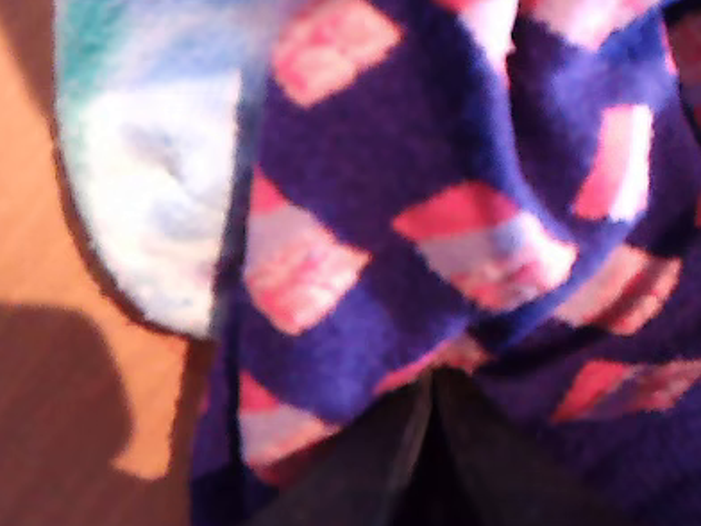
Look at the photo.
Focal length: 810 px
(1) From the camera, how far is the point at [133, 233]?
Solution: approximately 123 millimetres
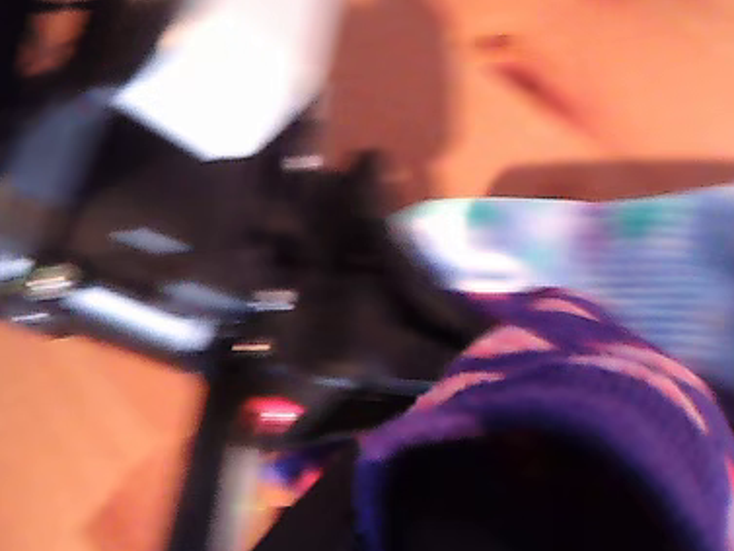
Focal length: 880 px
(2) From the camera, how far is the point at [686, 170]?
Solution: approximately 279 millimetres
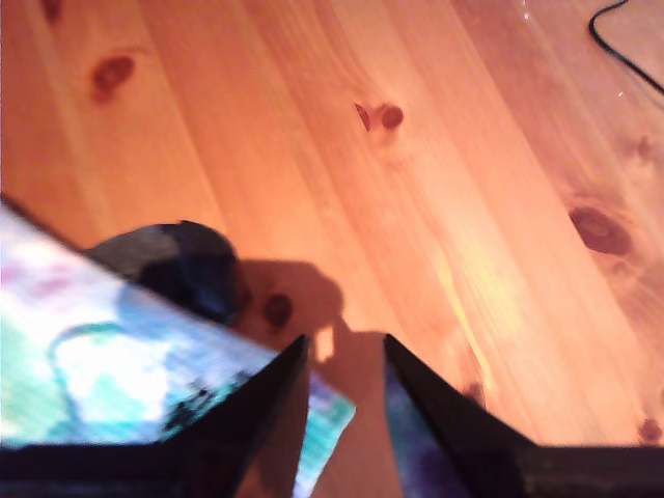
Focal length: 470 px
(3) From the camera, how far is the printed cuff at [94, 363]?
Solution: approximately 185 millimetres
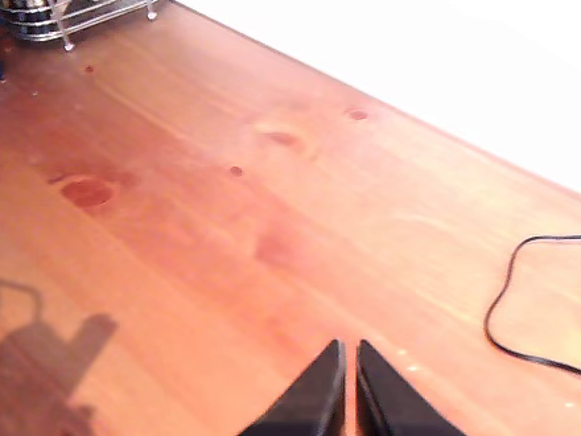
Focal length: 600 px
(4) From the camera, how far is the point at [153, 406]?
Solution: approximately 324 millimetres
